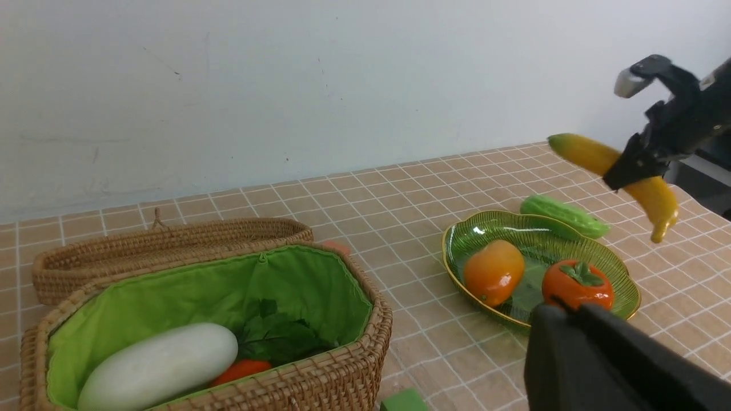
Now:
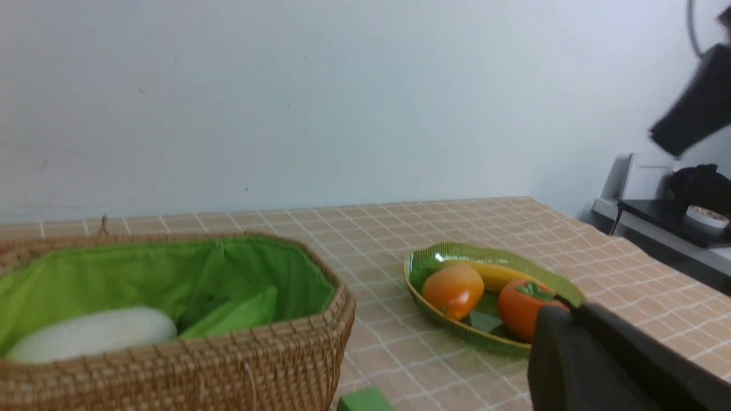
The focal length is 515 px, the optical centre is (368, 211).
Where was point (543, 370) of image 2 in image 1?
on the gripper
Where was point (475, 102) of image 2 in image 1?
[520, 48]
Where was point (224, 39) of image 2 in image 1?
[254, 15]
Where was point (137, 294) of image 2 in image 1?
[193, 308]
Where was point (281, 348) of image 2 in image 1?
[323, 380]
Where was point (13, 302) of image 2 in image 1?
[86, 333]
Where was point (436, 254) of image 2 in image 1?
[475, 228]
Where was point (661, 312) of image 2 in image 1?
[707, 275]
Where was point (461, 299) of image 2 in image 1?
[500, 283]
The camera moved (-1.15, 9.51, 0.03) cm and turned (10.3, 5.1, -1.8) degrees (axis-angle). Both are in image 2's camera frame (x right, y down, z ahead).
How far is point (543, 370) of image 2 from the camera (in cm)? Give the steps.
In image 1: it moves with the camera, so can't triangulate
Depth by eye: about 10.6 cm
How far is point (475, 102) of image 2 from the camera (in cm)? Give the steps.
In image 1: (520, 48)
Lens distortion: small
With the camera's turn undone = (520, 48) rotated by (-10.3, -5.1, 1.8) degrees = (470, 152)
Disparity in y = 152 - 102 = 50 px
Pixels from centre = 152 - 211 = -59 px
Depth = (focal length * move down - pixels from centre * move ahead) / disparity = (515 * 9.51 - (-59) * 0.03) / 50 = (4897.65 - (-1.77)) / 50 = 4899.42 / 50 = 98.0 cm
